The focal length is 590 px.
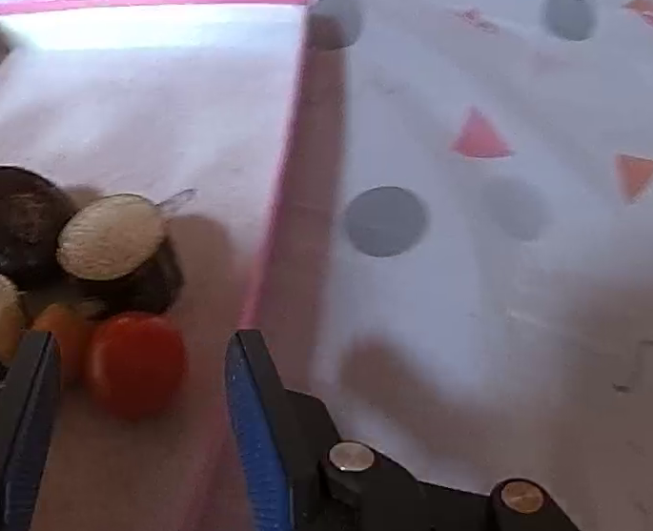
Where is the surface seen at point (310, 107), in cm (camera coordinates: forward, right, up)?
(24.4, -0.6, 6.6)

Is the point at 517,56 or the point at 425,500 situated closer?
the point at 425,500

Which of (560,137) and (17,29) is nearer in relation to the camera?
(560,137)

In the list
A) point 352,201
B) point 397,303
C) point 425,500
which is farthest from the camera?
point 352,201

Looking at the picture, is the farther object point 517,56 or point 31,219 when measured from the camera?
point 517,56

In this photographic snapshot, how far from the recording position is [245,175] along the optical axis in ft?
0.72

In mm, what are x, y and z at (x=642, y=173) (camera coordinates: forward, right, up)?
(236, 147, 34)

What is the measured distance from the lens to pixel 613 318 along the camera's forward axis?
0.639 feet

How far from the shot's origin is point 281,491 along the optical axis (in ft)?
0.27

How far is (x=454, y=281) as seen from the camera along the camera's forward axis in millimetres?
198

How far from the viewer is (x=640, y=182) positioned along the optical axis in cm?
23.3

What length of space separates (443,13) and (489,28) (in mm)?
26

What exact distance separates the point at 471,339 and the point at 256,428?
10.7 centimetres

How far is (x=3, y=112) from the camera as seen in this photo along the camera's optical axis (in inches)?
9.57

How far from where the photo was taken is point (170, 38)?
10.46 inches

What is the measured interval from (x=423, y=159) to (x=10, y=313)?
0.16 meters

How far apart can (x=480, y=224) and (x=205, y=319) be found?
0.345 feet

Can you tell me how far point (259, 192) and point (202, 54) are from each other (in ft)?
0.31

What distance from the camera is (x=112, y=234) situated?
16.8 centimetres

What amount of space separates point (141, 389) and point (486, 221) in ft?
0.44

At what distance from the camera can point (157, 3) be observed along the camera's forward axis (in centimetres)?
25.6

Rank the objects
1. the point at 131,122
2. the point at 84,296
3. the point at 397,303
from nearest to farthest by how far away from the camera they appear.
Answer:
the point at 84,296 → the point at 397,303 → the point at 131,122

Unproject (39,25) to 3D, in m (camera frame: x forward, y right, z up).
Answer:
(0.265, -0.148, 0.128)
